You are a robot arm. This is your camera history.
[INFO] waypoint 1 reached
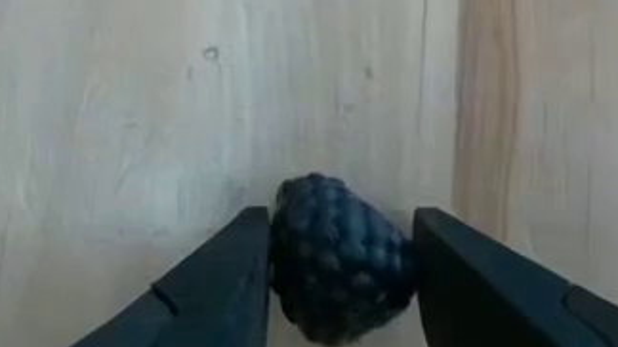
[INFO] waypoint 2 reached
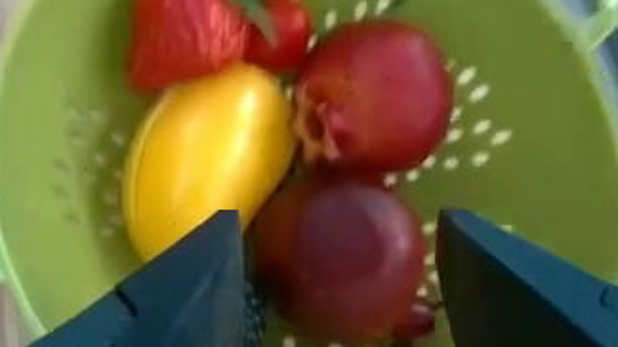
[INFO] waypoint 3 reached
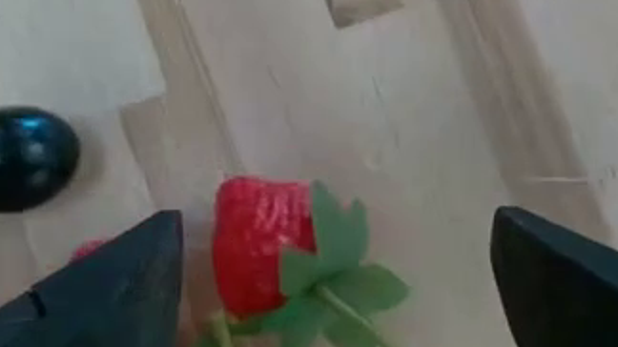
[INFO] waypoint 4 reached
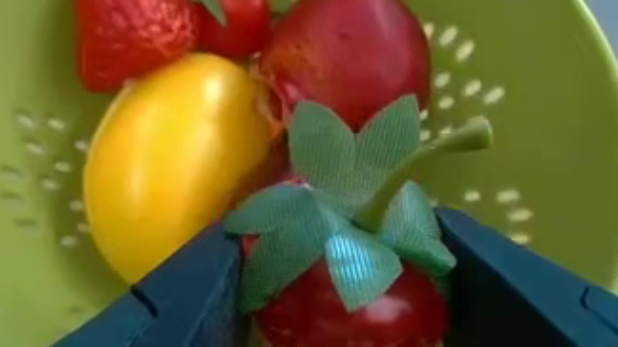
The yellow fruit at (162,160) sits 147 mm from the camera.
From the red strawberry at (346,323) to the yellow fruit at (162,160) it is 72 mm.
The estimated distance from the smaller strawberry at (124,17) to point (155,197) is 43 mm.
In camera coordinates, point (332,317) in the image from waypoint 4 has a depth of 93 mm.
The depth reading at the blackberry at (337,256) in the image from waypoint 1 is 98 mm.
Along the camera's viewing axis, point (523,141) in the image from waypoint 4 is 156 mm out.
